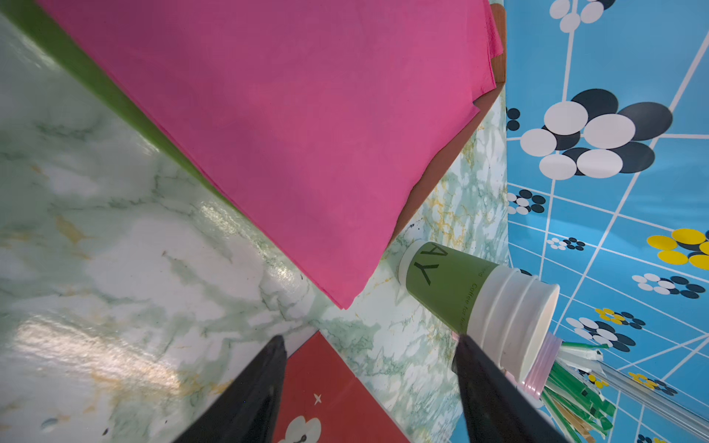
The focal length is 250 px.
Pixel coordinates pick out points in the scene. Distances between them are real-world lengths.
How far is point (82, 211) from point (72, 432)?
112mm

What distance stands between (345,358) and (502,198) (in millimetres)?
419

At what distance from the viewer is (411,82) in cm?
16.4

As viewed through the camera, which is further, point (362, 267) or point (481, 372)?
point (362, 267)

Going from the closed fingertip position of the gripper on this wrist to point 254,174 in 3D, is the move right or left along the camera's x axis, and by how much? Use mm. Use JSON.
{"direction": "left", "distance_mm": 43}

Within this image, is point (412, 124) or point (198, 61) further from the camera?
point (412, 124)

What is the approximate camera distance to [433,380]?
510mm

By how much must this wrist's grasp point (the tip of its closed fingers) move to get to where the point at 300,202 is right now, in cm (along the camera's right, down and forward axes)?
(-3.0, -5.3, 2.0)

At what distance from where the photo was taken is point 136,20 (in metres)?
0.062

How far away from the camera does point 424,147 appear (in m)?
0.200

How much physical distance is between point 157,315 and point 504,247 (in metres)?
0.668

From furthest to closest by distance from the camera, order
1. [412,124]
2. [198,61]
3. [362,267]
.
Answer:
1. [412,124]
2. [362,267]
3. [198,61]

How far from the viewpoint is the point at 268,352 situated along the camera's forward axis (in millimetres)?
81

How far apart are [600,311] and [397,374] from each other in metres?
0.601

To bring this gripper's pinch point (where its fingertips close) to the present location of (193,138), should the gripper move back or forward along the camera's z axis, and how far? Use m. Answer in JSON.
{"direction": "back", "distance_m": 0.018}

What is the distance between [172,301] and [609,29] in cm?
51.1

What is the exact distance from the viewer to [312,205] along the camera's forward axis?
12.1 centimetres

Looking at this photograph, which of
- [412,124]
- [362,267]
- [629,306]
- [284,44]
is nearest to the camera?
[284,44]

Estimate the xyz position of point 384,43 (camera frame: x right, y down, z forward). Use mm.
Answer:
(10, -84, 135)

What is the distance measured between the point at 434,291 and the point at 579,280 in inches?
22.51

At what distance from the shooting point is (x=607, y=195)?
0.432 meters

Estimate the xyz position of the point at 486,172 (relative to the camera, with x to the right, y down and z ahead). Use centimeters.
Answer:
(20.3, -5.6, 41.8)

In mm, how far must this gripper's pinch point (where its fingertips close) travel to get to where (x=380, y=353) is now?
273

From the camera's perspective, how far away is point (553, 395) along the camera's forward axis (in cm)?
40.8

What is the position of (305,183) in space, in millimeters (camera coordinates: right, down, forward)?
(-28, -11, 115)

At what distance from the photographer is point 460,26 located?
0.186 m

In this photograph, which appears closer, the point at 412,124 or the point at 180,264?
the point at 180,264
